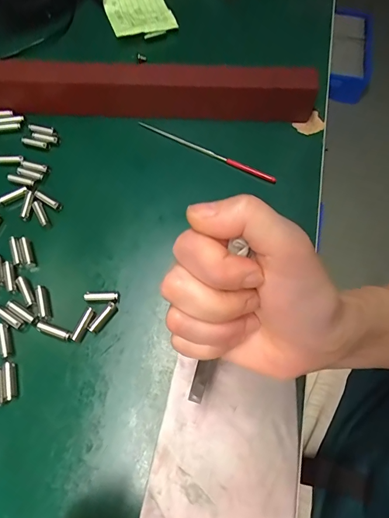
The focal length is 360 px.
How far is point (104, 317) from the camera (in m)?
0.253
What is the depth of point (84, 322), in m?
0.248
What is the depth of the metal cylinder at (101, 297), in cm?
26.2
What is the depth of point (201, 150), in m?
0.312
